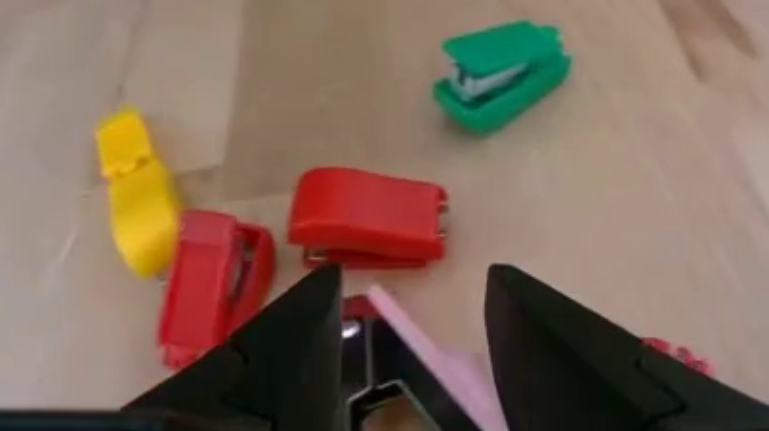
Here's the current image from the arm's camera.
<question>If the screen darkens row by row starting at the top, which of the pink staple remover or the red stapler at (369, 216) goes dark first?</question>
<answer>the red stapler</answer>
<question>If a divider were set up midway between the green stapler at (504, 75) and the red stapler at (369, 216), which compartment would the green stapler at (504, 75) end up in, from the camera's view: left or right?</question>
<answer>right</answer>
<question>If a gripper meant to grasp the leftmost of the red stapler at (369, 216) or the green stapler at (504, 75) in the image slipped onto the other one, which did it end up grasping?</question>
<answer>the green stapler</answer>
